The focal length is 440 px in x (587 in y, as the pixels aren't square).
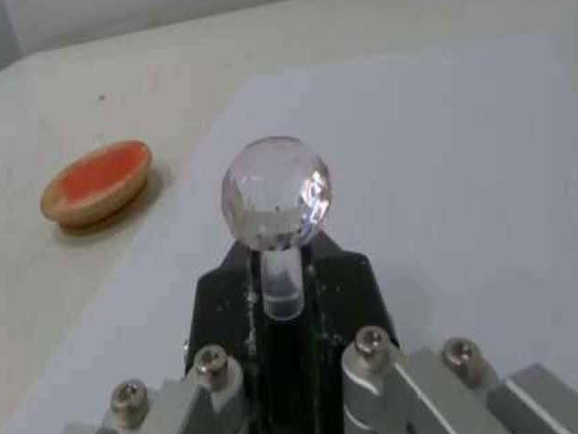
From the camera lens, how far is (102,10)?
650mm

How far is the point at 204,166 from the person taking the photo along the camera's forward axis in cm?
26.7

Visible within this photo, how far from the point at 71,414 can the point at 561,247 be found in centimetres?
18.6

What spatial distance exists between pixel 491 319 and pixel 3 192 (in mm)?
315

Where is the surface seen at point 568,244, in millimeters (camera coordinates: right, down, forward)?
(102, 7, 168)

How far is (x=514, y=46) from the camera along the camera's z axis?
28.9 centimetres

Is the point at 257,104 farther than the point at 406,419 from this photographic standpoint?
Yes

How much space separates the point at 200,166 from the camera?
0.269m

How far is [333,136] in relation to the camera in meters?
0.258

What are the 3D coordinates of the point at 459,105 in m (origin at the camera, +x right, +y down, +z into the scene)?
(0.095, -0.047, 0.252)

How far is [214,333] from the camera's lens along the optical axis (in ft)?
0.328

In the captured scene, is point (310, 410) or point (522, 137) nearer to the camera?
point (310, 410)

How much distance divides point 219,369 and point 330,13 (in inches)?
15.33

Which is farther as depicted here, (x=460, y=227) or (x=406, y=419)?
(x=460, y=227)

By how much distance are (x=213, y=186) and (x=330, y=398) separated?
6.51 inches

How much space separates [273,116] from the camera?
29.3 cm

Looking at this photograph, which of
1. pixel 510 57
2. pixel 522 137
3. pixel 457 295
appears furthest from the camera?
pixel 510 57

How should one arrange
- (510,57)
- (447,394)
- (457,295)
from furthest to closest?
(510,57) → (457,295) → (447,394)

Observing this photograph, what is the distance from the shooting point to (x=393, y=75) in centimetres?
29.8

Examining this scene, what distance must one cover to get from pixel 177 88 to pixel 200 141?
0.103 meters

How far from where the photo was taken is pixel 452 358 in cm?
8.6

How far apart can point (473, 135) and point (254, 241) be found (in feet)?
0.540

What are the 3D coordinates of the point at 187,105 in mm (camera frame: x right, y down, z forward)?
(-80, -66, 341)
